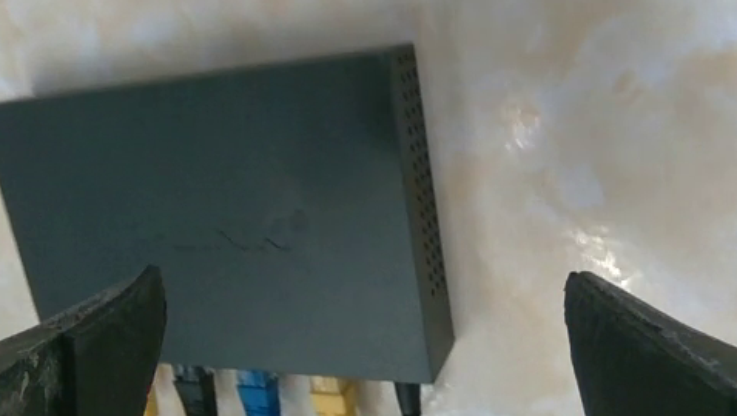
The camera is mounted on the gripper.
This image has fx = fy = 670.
Point (x=434, y=179) or point (x=273, y=412), which one's closer?
Answer:
Point (x=434, y=179).
How much is the distance from point (x=273, y=412) to point (x=506, y=342)?
Answer:
Approximately 3.6 in.
Does point (x=380, y=205) appear deeper in the image than point (x=116, y=79)? Answer yes or no.
Answer:
No.
Tell me the distance between the camera and point (x=506, y=342).
Answer:
Approximately 8.5 in.
So how far away from us is point (x=575, y=194) in this picture?
Answer:
Approximately 7.5 in.
What distance is point (x=529, y=348) from the camera at?
Answer:
Approximately 8.4 in.
